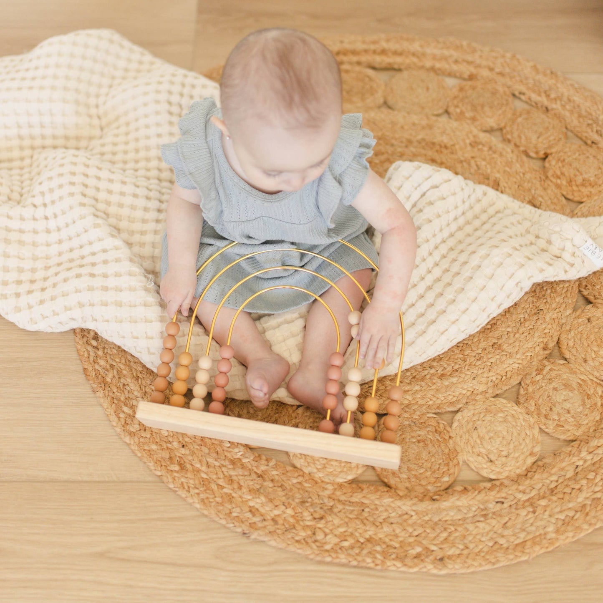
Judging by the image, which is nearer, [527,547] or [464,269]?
[527,547]

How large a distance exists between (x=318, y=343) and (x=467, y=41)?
0.84 metres

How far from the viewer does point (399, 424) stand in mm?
931

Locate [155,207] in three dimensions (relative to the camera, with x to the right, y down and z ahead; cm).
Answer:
(-26, -17, 109)

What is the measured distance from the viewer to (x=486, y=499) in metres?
0.86

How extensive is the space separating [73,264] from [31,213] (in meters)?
0.14

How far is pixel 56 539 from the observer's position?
83 cm

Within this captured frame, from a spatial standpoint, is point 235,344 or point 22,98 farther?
point 22,98

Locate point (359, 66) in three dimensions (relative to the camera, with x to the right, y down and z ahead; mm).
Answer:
(129, -522, 1339)

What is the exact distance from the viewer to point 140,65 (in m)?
1.28

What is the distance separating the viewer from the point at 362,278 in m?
0.97

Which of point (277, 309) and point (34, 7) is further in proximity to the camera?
point (34, 7)

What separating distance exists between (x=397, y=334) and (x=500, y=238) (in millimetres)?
286

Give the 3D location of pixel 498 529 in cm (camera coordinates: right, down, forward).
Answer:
(27, 32, 84)

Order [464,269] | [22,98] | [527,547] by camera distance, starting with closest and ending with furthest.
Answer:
[527,547] < [464,269] < [22,98]

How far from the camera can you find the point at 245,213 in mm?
891

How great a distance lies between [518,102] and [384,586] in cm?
100

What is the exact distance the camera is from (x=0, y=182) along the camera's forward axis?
111cm

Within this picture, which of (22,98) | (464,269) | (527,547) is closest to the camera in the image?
(527,547)

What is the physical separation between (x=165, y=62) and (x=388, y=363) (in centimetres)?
83

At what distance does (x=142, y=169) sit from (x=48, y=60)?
13.2 inches

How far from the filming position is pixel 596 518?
0.84 m

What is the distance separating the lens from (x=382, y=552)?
82 cm
